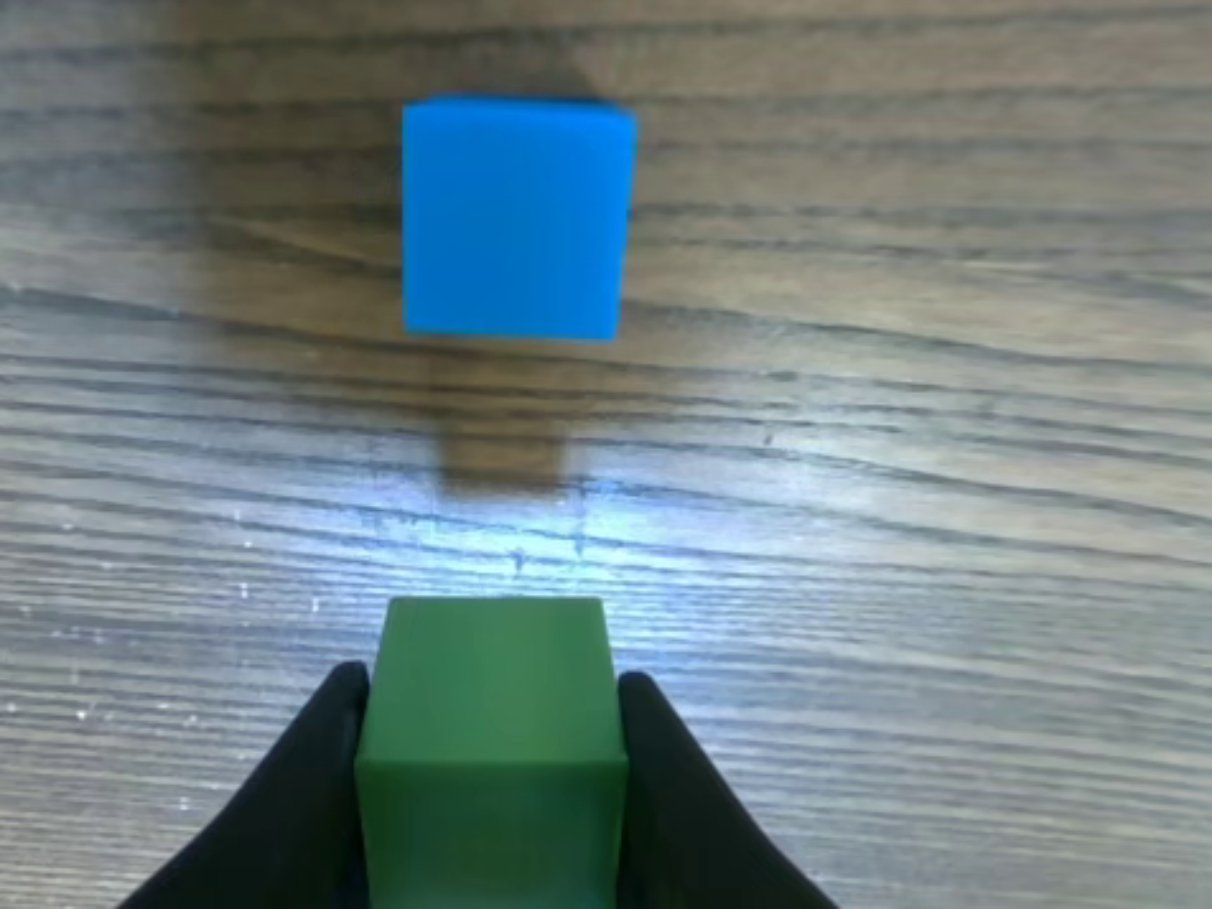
How wide must the gripper open to fit around the small blue plastic cube located at [510, 215]? Give it in cm. Round it. Answer: ~3cm
How much is the distance from the small blue plastic cube located at [510, 215] to the small green plastic cube located at [490, 693]? Give it in cm. Round it. Answer: ~5cm
